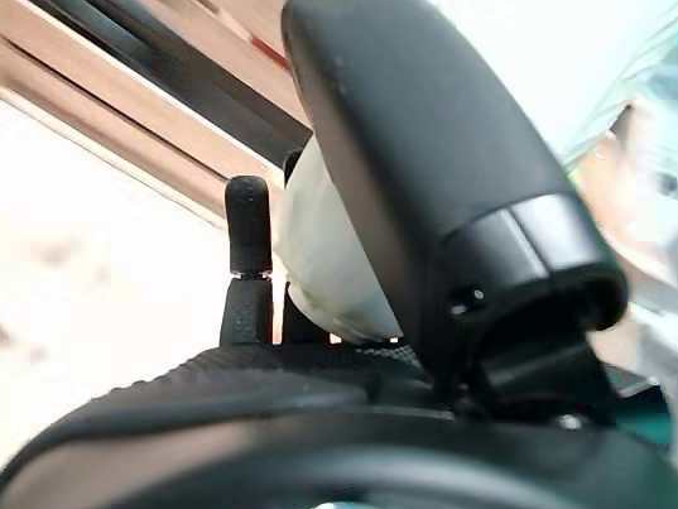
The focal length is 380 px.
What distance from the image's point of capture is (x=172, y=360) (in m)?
0.381

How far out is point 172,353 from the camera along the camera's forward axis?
385 mm

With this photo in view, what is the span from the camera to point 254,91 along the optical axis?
15.30 inches

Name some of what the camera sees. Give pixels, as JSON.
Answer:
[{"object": "pale stalk", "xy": [328, 262]}]

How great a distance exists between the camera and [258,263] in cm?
14.3

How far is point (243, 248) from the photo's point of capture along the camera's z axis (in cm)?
14.1

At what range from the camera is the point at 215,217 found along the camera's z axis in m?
0.470

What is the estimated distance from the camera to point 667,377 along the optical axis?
1028 millimetres
